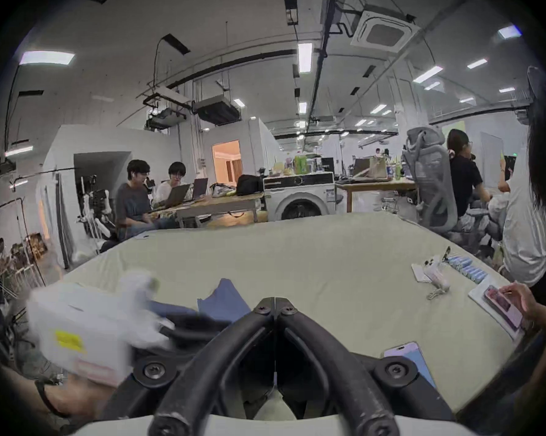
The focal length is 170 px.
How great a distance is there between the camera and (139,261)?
2.256 feet

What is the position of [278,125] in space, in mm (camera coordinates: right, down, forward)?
(253, -4451, 7690)

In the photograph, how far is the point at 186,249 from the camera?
2.671 ft

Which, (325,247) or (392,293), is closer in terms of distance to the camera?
(392,293)

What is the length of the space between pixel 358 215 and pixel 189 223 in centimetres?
164.3

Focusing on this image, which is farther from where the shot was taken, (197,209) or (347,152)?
(347,152)

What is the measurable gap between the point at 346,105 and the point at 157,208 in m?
9.135

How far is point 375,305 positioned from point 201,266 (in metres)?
0.584

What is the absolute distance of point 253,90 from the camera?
21.236 feet

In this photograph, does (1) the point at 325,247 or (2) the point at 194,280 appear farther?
(1) the point at 325,247

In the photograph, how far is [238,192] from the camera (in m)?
1.431

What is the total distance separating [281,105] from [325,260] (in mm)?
8762

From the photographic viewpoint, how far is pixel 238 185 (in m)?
1.436

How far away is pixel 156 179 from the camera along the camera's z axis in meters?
4.715

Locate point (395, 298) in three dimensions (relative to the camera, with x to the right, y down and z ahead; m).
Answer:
(0.289, 0.187, 0.316)

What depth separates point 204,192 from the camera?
181.6 cm

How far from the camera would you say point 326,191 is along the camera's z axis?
4.529 feet
